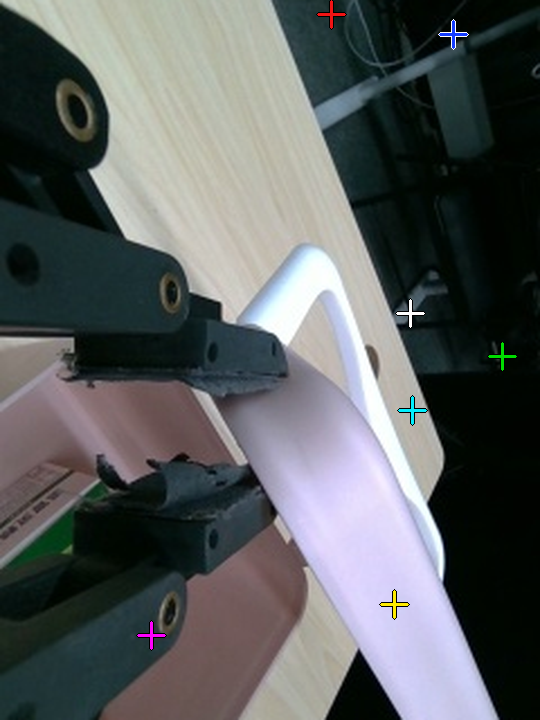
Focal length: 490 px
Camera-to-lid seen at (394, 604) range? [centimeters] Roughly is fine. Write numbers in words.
Ten centimetres
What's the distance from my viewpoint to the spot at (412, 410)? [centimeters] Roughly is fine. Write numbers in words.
Sixty-six centimetres
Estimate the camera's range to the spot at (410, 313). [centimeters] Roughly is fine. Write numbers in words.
One hundred ninety centimetres
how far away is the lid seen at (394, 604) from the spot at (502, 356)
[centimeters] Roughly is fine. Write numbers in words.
Two hundred sixty-six centimetres
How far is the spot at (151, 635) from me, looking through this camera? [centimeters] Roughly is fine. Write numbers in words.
Six centimetres
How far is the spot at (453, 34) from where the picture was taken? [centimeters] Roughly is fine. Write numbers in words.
One hundred sixty-six centimetres
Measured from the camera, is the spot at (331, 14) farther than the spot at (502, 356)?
No
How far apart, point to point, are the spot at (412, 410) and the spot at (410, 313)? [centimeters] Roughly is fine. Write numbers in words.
One hundred thirty-one centimetres
